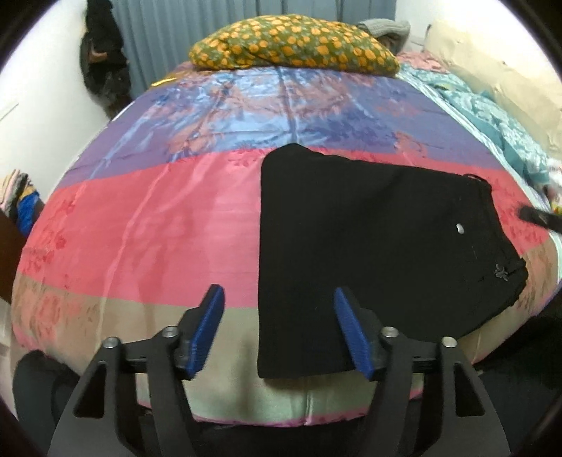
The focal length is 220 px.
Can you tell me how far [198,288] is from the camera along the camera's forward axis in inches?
7.46

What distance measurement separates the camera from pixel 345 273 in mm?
153

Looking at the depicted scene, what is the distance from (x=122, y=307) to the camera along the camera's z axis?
173mm

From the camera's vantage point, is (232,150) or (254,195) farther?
(232,150)

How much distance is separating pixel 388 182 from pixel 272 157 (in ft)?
0.458

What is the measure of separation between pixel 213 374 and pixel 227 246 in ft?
0.412

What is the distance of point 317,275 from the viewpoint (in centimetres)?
15.4

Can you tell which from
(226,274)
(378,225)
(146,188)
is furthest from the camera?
(146,188)

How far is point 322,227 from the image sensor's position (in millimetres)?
177

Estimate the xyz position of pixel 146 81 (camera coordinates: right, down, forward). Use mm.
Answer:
(-1501, -1723, 1681)

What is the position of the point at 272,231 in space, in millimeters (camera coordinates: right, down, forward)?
(-5, 0, 184)

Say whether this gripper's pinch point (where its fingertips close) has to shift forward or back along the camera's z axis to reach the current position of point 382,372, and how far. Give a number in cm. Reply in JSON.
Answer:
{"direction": "back", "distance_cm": 7.4}

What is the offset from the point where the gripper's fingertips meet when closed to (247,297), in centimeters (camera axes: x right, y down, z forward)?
(-2.6, 2.3, 5.2)

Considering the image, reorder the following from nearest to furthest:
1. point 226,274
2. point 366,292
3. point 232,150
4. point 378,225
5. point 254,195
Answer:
point 366,292, point 378,225, point 226,274, point 254,195, point 232,150

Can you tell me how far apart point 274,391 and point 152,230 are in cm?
22.2

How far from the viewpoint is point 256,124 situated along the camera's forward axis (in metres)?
0.388

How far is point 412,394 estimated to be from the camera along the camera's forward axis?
114mm

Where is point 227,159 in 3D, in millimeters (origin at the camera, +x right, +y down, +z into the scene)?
(-79, -113, 315)

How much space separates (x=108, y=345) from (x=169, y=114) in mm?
597

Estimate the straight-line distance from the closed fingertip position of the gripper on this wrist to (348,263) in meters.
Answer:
0.062

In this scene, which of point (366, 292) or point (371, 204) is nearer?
point (366, 292)

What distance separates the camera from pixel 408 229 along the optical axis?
168 millimetres

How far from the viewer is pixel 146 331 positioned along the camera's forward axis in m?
0.160

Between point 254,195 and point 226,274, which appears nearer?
point 226,274

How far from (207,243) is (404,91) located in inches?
35.89

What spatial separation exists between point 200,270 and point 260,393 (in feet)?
0.417

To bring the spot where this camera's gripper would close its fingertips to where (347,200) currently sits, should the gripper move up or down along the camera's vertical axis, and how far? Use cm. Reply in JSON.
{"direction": "up", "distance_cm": 6.3}
